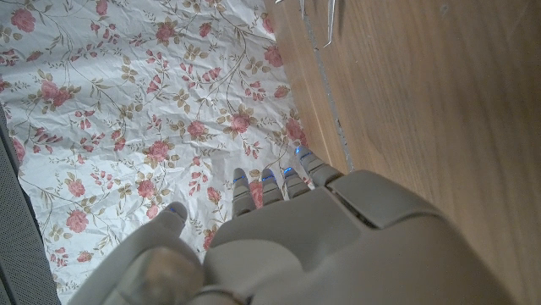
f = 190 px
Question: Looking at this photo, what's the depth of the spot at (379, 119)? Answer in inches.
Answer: 7.6

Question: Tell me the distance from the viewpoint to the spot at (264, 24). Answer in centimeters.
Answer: 55.3

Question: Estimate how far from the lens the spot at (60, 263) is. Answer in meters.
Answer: 0.549

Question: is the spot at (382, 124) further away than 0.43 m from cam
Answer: No.

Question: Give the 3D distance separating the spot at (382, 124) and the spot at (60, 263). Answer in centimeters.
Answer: 85.7

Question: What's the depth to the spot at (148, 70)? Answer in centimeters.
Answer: 55.0

